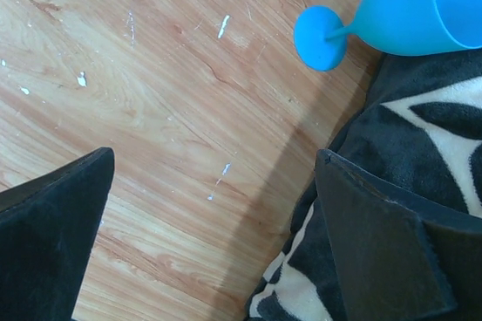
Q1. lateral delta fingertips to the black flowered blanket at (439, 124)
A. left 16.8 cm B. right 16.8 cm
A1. B

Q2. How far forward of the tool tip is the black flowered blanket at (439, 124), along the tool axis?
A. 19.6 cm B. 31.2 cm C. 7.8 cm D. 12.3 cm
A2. C

